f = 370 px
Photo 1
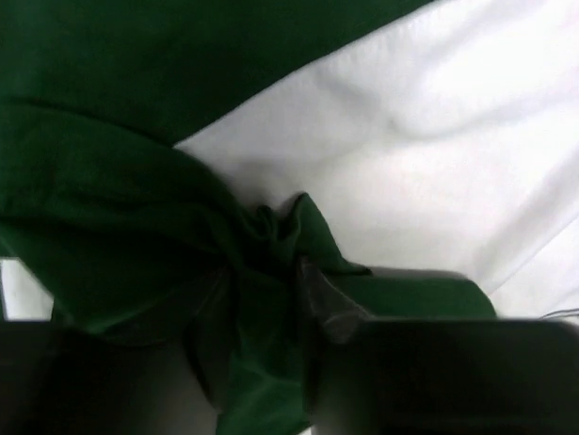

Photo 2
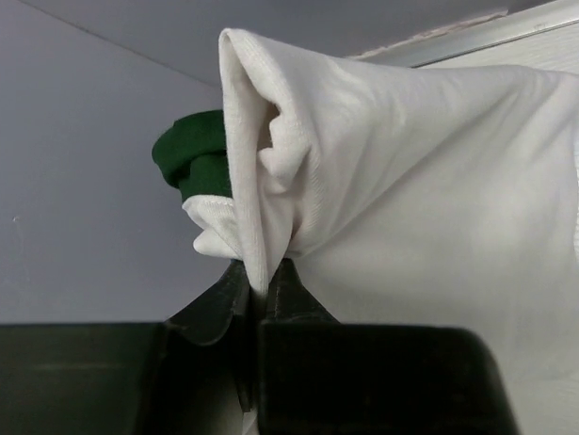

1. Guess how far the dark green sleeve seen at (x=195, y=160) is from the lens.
0.131 m
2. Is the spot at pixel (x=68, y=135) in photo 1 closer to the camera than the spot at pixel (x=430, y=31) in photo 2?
yes
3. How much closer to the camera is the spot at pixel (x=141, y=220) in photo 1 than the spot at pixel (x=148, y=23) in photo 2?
0.182 m
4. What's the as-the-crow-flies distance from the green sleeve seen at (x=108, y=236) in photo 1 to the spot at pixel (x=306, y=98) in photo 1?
0.083 m
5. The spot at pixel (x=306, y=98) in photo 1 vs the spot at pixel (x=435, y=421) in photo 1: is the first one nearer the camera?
no
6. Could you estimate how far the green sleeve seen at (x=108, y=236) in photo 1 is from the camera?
0.125 m
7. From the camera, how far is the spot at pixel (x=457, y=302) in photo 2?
0.214 m
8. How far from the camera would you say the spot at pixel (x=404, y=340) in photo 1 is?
0.034 m
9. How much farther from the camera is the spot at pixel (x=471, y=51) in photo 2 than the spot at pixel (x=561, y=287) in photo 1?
0.112 m
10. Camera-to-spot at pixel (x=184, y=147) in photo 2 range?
0.129 m
